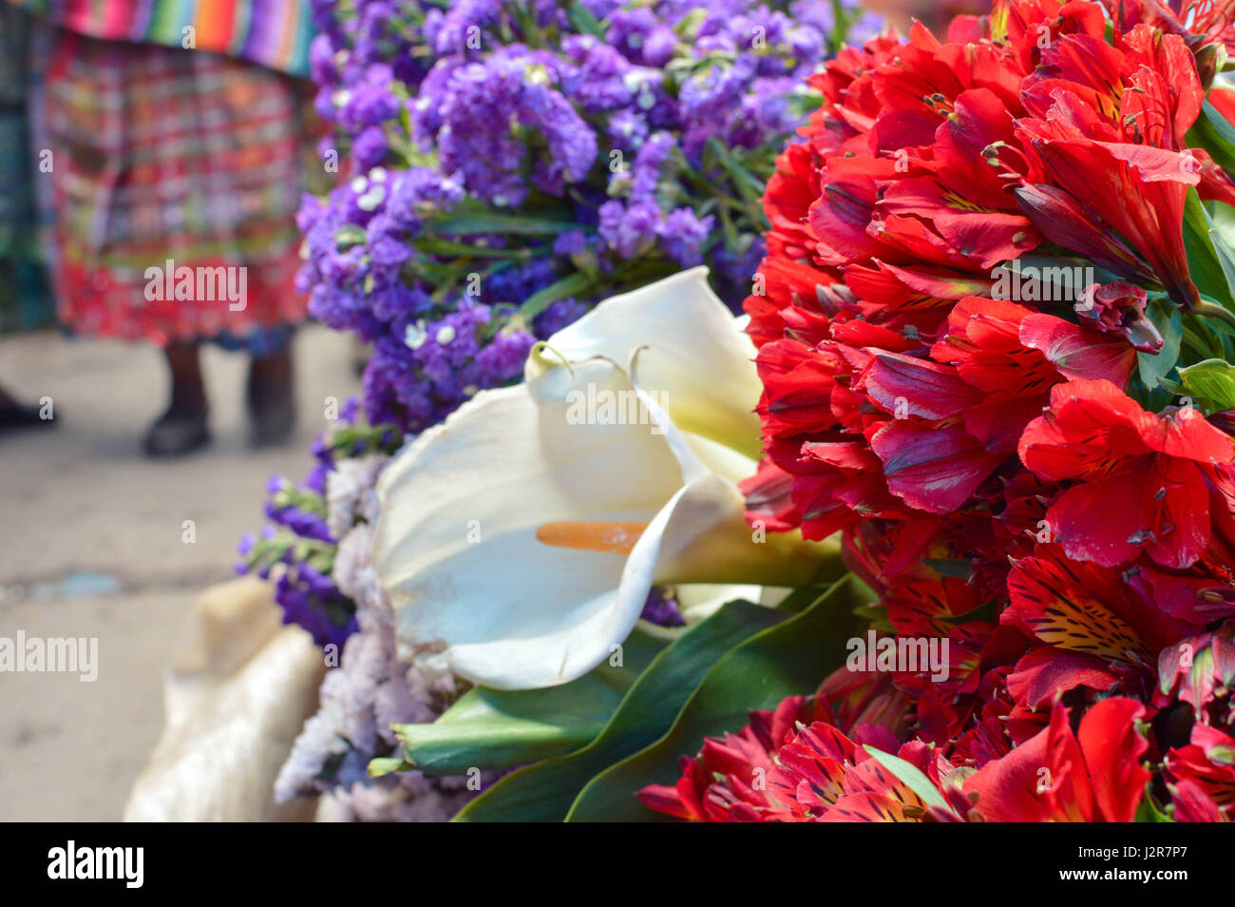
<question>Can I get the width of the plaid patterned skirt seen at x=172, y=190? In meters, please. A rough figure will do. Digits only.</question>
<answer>0.6</answer>
